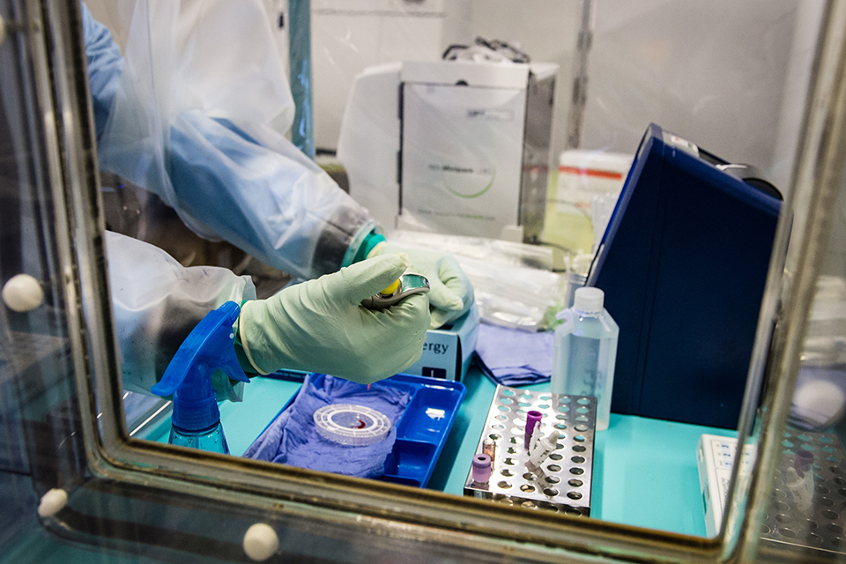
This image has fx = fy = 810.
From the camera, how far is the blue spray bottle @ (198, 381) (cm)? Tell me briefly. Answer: Roughly 63.5cm from the viewpoint.
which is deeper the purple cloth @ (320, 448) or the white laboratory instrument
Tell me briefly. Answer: The white laboratory instrument is the farther one.
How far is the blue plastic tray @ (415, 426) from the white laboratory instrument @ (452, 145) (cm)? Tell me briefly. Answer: It's about 70.8cm.
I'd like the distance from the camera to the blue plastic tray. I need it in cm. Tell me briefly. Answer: Its depth is about 78.8cm.
